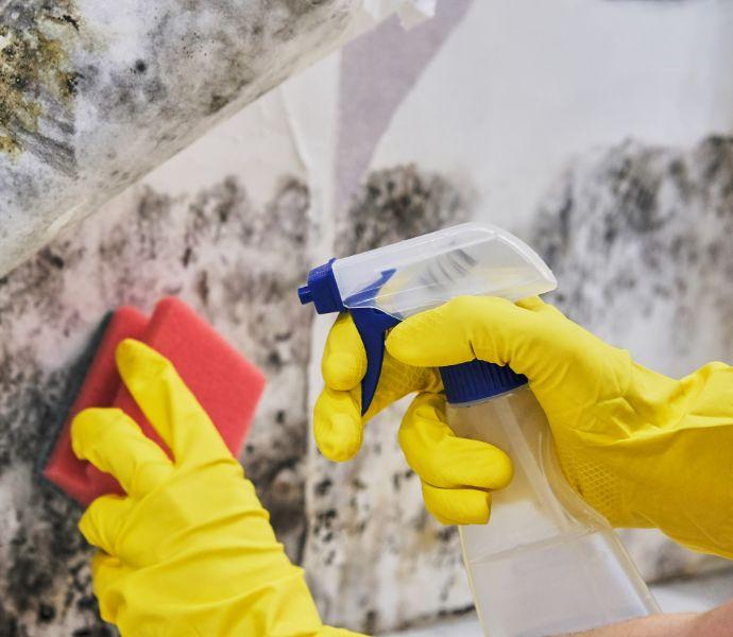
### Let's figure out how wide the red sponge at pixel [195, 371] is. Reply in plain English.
Somewhere near 4.0 inches.

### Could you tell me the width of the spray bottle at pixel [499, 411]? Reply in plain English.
Close to 3.0 inches.

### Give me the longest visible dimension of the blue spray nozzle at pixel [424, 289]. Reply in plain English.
Around 4.2 inches long.

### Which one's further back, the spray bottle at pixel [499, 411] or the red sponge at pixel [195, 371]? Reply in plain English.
That's the red sponge.

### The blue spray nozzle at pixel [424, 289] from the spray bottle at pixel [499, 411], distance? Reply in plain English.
Looks like 2.5 inches.

